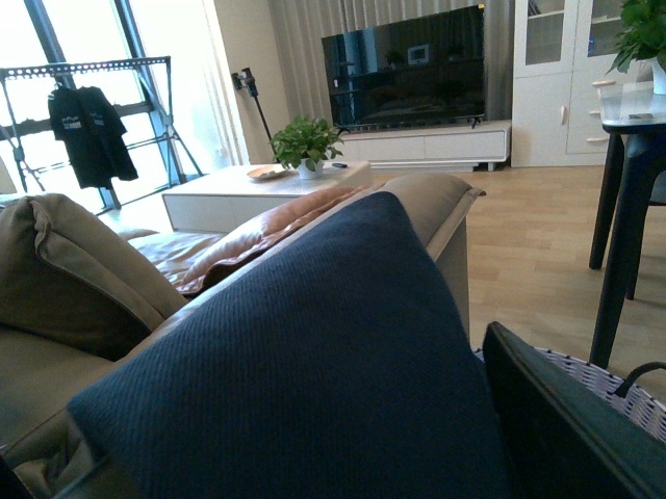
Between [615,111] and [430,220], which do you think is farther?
[615,111]

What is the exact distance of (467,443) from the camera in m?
0.073

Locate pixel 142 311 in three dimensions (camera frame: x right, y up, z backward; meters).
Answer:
(-0.283, -0.083, -0.614)

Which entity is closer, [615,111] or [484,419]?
[484,419]

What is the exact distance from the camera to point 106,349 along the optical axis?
0.612 meters

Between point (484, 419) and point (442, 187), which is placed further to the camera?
point (442, 187)

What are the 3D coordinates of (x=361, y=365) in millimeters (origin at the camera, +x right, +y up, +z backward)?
(5, -19, -72)

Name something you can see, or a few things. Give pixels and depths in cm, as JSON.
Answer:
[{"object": "sofa", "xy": [73, 270], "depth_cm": 52.5}, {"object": "black slab", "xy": [551, 426], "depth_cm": 7.2}, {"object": "woven basket", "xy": [623, 390], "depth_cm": 69.1}]

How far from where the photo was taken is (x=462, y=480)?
70 mm

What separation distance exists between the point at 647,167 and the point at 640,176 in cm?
2.5

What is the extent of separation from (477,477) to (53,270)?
0.580 metres

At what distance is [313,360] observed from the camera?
0.069m

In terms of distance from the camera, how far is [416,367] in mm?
77

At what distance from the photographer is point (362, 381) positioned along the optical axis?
70mm

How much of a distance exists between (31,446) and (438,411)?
51.2 cm

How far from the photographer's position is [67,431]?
0.436 metres

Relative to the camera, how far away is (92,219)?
58.5 cm

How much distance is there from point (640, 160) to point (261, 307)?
4.126ft
